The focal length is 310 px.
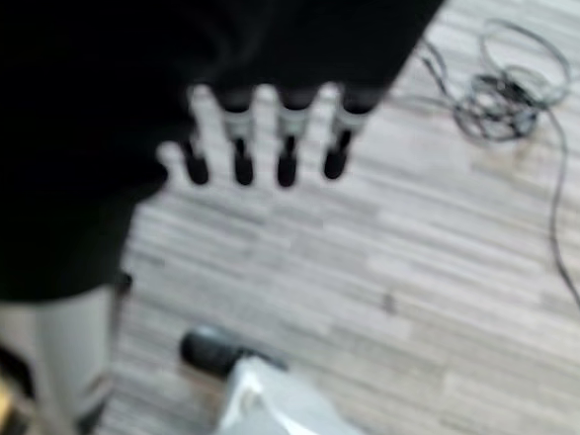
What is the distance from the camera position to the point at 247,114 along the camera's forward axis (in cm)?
13.8

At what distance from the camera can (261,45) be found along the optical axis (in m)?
0.078

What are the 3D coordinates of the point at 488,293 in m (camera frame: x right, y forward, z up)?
(0.394, 0.635, -0.151)

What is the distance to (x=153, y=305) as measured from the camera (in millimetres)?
559

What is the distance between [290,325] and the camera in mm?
568

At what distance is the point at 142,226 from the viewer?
62.1 cm

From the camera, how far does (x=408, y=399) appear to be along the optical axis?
536mm

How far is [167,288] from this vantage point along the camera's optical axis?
0.575m

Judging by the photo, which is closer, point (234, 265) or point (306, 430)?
point (306, 430)

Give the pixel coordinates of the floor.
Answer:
(417, 269)

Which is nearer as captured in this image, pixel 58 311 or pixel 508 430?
pixel 58 311

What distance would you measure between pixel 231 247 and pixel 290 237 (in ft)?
0.398

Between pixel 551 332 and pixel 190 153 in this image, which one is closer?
pixel 190 153

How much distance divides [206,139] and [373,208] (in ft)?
1.347

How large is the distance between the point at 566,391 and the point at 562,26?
1.071 m

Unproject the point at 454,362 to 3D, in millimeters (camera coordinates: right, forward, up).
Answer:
(298, 571, -264)

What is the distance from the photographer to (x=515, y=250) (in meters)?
0.681

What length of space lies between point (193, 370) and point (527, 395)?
1.950 feet
